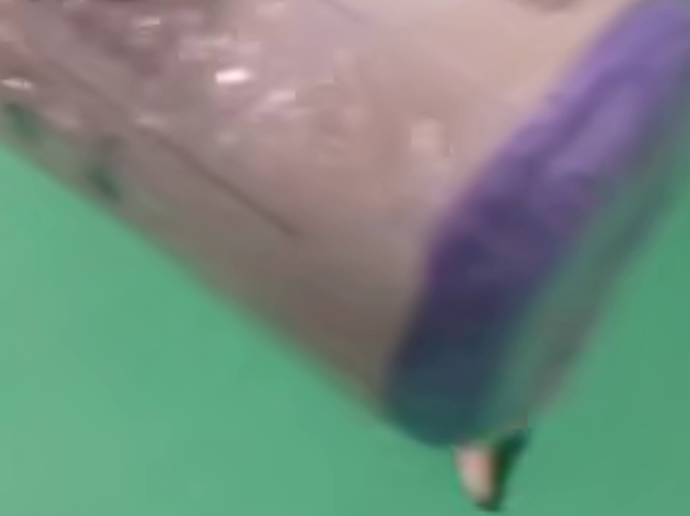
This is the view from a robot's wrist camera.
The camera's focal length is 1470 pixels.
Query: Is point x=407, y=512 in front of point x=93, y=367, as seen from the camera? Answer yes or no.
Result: yes
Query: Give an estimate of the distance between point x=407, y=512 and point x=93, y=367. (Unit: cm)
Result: 14.3
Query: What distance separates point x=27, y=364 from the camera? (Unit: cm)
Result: 54.3
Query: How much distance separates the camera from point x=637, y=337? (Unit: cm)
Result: 47.4
